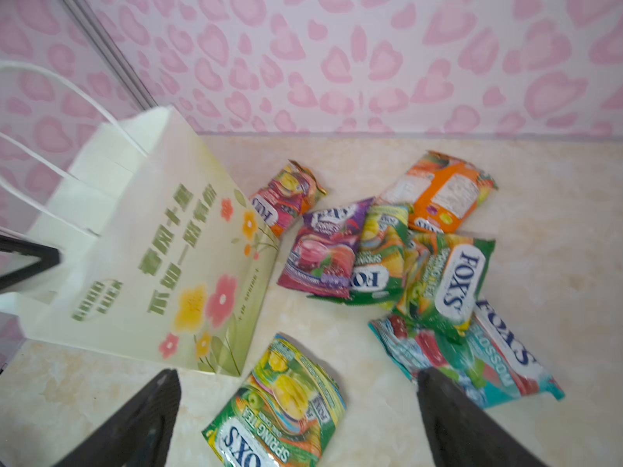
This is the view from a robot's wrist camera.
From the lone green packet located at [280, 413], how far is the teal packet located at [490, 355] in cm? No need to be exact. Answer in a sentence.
It comes to 24cm.
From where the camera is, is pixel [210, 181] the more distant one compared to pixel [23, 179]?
No
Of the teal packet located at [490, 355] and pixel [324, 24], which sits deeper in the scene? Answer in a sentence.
Pixel [324, 24] is the farther one.
